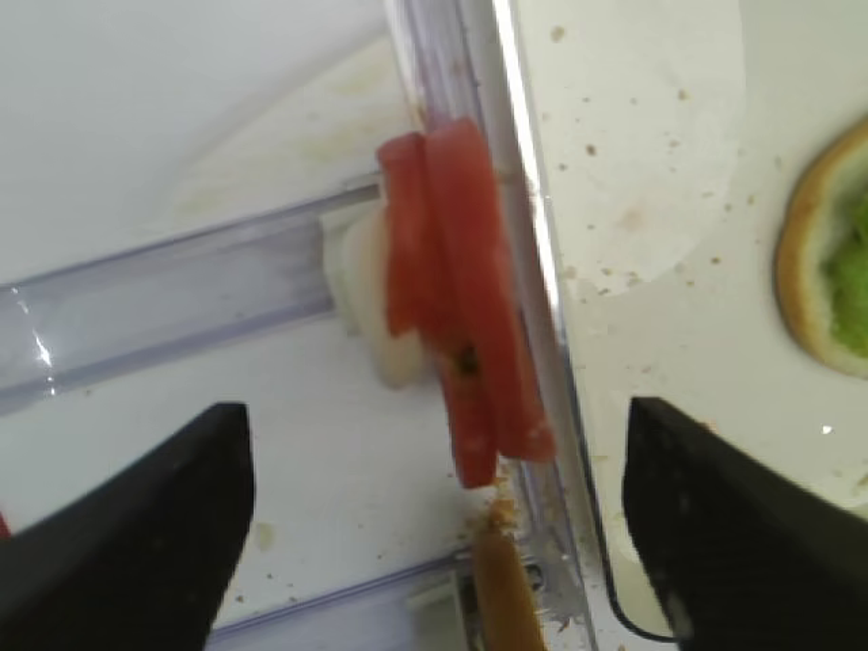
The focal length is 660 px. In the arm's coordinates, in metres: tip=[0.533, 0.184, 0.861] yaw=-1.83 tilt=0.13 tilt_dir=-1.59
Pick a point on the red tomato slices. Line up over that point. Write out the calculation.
Red tomato slices: at (461, 353)
Where the gripper would land: (421, 373)
Offset right in the image ≈ 0.009 m
Offset up in the image ≈ 0.004 m
Image right, in the arm's axes = (cos(yaw), sin(yaw)) = (cos(-1.83), sin(-1.83)) = (-0.256, -0.967)
Image up, in the arm's axes = (-sin(yaw), cos(yaw)) = (0.967, -0.256)
Move = offset right × image right + offset up × image up = 0.009 × (-0.256, -0.967) + 0.004 × (0.967, -0.256) = (0.002, -0.010) m
New position = tip + move = (0.533, 0.184) + (0.002, -0.010) = (0.535, 0.174) m
Length of the move = √(0.002² + (-0.010)²) = 0.010 m
Lined up to begin with (within 0.02 m)? 0.010 < 0.02, so yes
